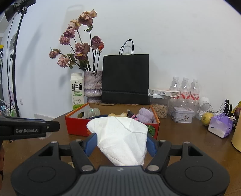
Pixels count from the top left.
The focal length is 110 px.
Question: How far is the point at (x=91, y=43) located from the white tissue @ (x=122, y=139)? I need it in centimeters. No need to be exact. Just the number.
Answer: 52

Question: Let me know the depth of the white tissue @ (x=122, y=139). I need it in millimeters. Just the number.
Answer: 134

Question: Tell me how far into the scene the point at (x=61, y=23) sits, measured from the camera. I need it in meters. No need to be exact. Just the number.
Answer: 0.66

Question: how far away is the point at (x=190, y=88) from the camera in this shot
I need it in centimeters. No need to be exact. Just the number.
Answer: 55

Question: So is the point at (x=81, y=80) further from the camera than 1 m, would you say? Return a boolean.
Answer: false

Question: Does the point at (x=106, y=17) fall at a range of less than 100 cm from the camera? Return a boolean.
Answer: true

